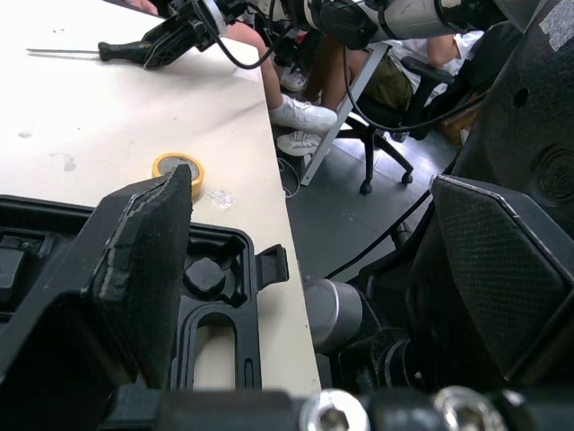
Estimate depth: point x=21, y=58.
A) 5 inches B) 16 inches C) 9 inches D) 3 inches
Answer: B)
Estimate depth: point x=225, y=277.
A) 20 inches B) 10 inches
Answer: B)
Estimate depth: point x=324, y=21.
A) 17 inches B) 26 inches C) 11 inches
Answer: A)
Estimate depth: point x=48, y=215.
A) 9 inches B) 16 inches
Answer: A)
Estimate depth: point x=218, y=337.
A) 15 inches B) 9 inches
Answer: B)
